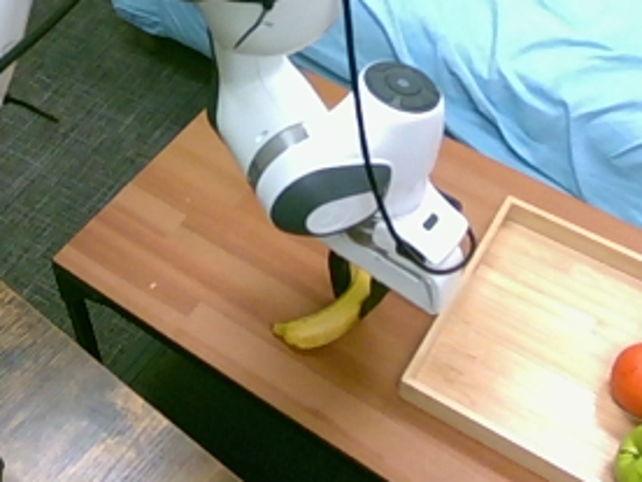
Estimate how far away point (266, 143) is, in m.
0.811
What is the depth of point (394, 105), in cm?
78.6
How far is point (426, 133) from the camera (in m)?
0.807
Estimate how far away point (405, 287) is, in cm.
94.5
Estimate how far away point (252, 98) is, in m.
0.834
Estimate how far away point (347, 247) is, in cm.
97.6
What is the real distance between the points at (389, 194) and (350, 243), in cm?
16.7
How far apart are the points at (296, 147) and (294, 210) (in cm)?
5.3
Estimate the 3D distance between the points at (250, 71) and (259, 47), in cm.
18.1
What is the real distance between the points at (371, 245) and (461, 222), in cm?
9.9
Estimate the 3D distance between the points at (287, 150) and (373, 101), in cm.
8.4
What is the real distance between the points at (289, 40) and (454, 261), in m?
0.381
